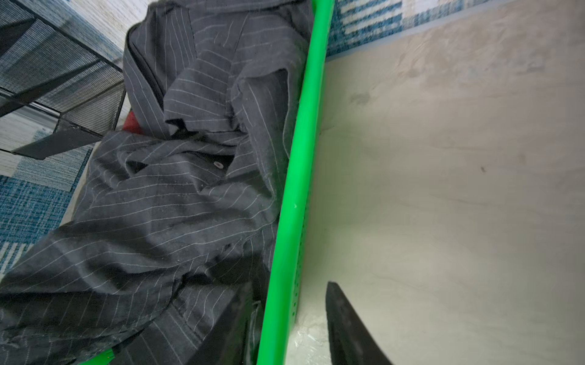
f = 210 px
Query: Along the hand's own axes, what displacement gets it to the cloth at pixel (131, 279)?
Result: 14.0 cm left, 6.9 cm down, 6.7 cm forward
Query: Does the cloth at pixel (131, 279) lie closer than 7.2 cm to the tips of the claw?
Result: no
